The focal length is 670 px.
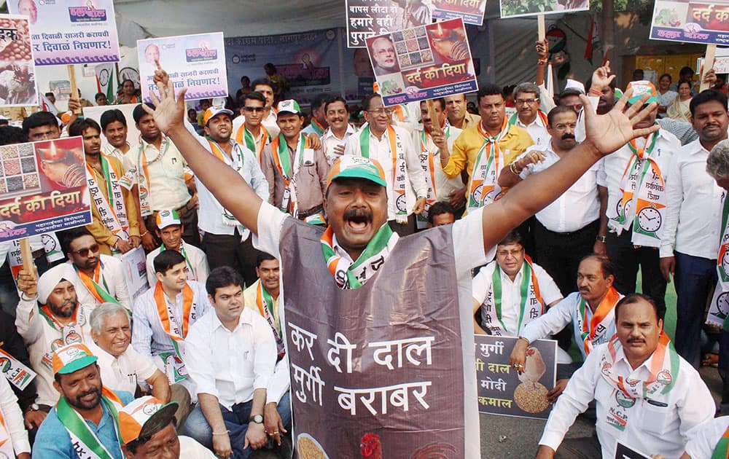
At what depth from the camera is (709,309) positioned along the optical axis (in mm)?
4555

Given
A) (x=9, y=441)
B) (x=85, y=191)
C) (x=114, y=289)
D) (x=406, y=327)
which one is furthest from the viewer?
(x=114, y=289)

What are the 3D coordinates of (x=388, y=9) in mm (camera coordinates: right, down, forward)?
(262, -2439, 7418)

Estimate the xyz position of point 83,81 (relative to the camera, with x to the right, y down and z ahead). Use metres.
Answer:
(-5.92, -3.12, 14.12)

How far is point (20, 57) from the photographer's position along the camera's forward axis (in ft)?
17.3

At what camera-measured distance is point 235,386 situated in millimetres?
4582

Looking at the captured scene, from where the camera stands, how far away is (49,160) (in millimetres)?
4418

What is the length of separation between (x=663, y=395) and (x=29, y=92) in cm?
500

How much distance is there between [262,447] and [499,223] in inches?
123

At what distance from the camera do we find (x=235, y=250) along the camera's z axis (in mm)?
5910

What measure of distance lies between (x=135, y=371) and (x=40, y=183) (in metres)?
1.40

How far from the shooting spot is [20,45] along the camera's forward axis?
5246 mm

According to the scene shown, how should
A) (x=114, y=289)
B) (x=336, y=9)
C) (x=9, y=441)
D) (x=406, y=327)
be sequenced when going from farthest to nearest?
(x=336, y=9)
(x=114, y=289)
(x=9, y=441)
(x=406, y=327)

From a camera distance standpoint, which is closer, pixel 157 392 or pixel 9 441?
pixel 9 441

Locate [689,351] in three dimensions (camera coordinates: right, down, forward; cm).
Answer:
(235, 88, 485)

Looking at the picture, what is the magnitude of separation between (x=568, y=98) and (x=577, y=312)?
6.32ft

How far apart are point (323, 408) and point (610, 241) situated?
12.7ft

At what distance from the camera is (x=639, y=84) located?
4.47 metres

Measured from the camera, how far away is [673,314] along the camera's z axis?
6.11m

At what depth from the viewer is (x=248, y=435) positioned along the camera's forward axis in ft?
14.2

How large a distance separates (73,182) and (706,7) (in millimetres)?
5460

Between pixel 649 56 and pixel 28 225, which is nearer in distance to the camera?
pixel 28 225

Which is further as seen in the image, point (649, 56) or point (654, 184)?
point (649, 56)
